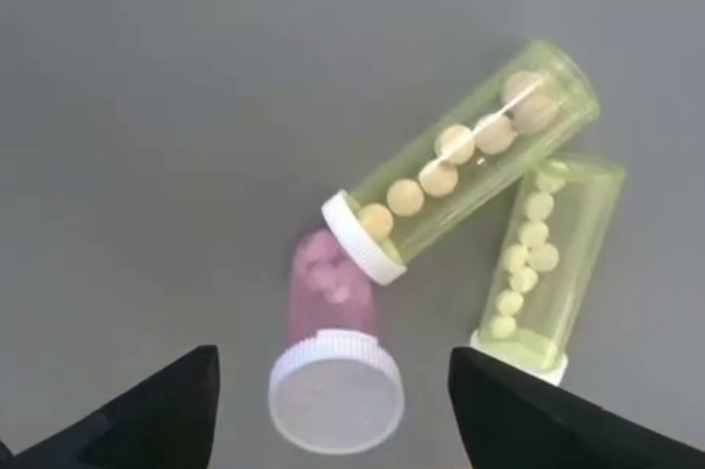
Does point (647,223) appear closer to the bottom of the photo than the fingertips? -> no
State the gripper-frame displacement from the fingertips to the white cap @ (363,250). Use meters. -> right by 0.007; up by 0.021; forward by 0.019
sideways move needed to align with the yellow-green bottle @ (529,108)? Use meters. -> right by 0.046
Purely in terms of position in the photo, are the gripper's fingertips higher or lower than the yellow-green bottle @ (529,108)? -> lower
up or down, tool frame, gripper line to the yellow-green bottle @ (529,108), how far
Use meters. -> up by 0.054
